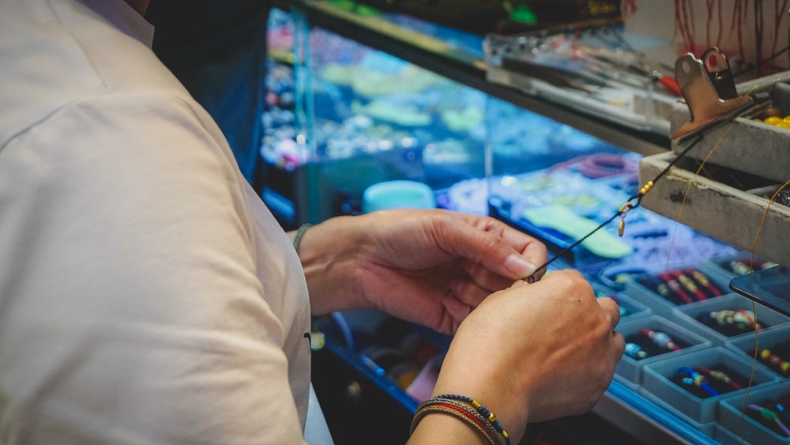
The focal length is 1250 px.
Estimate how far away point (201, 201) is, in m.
0.635
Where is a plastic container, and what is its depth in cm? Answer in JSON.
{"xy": [687, 398], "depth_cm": 88.4}
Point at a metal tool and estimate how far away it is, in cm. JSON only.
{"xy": [708, 92], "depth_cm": 79.5}
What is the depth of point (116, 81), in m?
0.644
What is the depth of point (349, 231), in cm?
95.1
